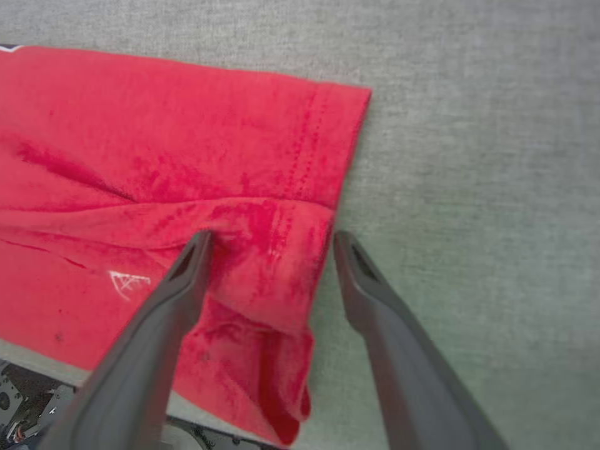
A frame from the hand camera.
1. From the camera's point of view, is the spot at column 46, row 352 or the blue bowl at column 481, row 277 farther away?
not visible
2. Could you estimate how far the spot at column 439, row 163 is from the camera?
roughly 0.105 meters
3. Is the camera more than 0.06 meters away from the spot at column 488, row 289?
yes
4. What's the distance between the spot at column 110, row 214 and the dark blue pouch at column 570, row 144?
not in the image
